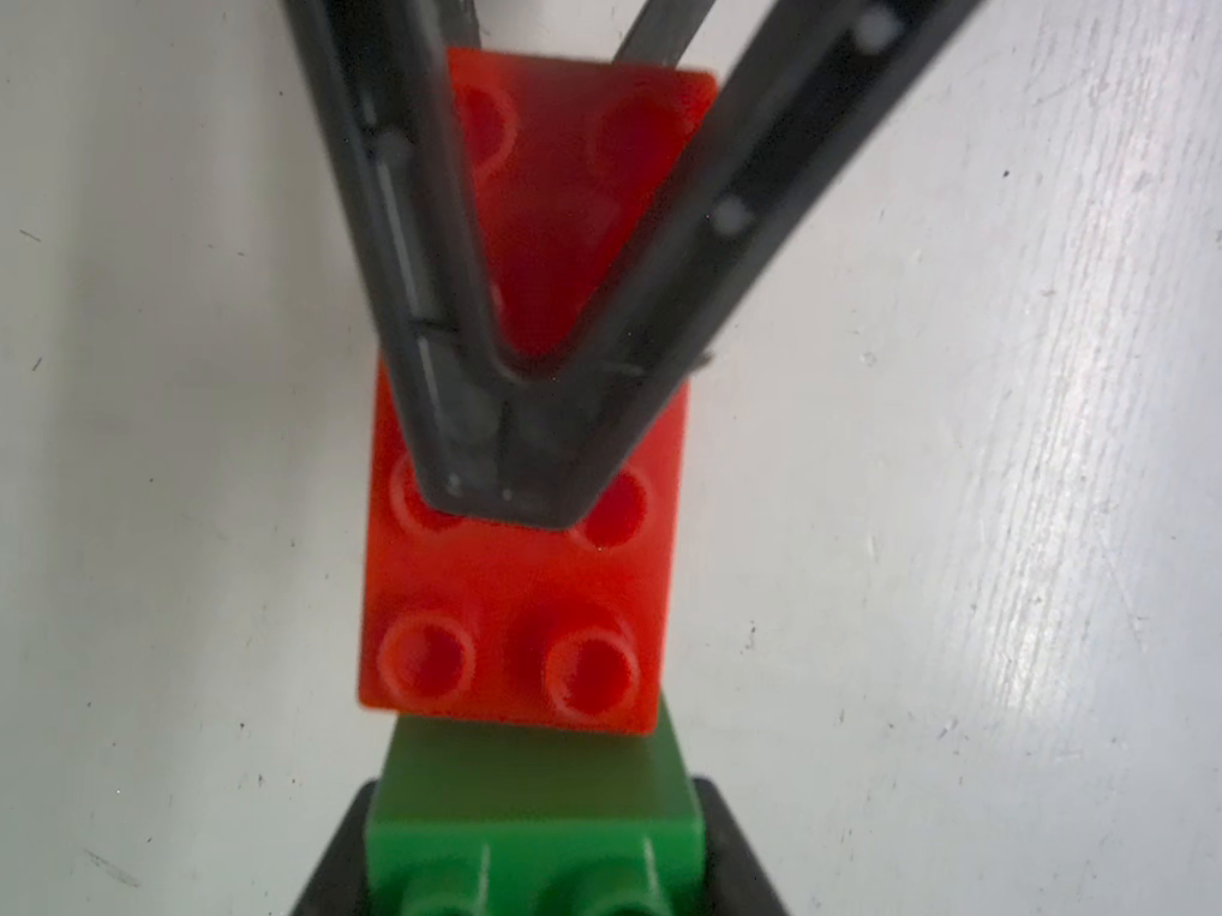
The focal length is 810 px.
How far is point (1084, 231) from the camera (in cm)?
20.6
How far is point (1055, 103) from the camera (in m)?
0.203
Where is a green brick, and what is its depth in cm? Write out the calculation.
Location: (537, 849)
Edges: (372, 900), (699, 900)
Size in pixels = 699 - 372 = 327 px
Real size: about 3.0 cm
Distance = focal length * real size / size in pixels = 810 * 3.0 / 327 = 7.4 cm
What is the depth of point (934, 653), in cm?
21.7
